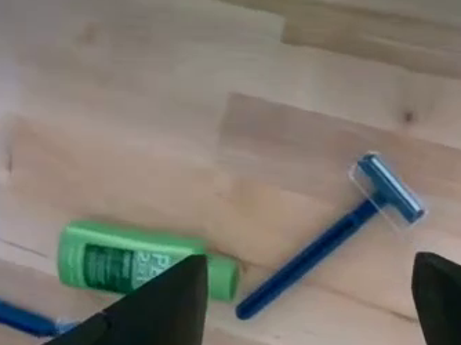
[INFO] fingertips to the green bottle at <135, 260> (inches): 6.1
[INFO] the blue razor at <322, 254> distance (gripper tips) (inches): 5.2
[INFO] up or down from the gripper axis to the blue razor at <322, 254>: down
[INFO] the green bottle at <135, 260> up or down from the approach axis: down
